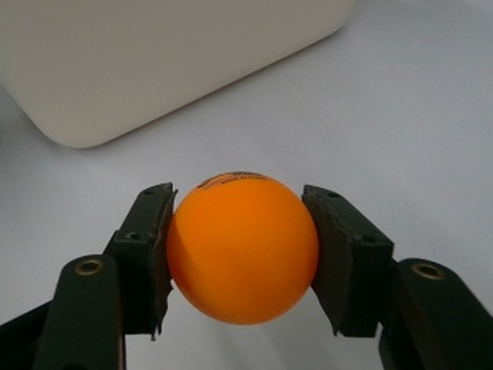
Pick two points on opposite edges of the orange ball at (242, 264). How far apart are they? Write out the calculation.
Actual size ≈ 3.2 cm
Edges: (242, 173), (242, 322)
Apparent size = 322 − 173 = 149 px
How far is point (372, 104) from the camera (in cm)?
21.6
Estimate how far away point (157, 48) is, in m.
0.179
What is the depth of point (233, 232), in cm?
6.6
